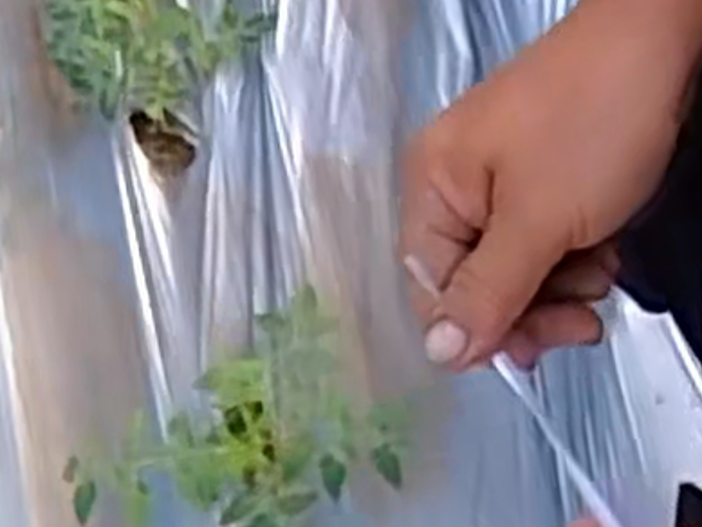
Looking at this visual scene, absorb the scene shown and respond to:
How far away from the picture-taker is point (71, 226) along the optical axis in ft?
4.846

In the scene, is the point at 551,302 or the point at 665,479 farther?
the point at 665,479

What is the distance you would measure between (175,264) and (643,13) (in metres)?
1.062

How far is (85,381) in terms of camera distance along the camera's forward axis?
4.696 ft

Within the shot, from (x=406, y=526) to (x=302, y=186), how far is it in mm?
398

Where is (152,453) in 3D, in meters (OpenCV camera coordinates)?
(-0.196, 0.188, 1.289)

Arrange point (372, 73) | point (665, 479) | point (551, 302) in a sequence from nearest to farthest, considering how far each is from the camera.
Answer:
point (551, 302) < point (665, 479) < point (372, 73)

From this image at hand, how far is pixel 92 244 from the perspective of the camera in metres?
1.477

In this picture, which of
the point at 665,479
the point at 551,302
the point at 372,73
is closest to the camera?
the point at 551,302

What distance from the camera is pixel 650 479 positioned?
1.346 meters

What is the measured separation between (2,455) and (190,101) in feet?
1.480

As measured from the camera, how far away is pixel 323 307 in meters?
1.426

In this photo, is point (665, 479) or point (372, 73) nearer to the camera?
point (665, 479)

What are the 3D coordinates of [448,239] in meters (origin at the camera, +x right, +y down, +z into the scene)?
(0.033, -0.009, 0.446)

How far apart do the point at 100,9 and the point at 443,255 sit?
2.971 feet

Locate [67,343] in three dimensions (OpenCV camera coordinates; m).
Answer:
(-0.316, 0.089, 1.444)

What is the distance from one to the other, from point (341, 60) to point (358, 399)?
0.407 meters

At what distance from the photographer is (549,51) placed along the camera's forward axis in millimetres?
433

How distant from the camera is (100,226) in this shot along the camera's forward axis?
1484 millimetres

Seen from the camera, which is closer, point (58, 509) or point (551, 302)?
point (551, 302)

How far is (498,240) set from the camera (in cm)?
42.5

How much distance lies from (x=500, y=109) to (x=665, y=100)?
53 mm

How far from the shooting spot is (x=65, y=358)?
4.727ft
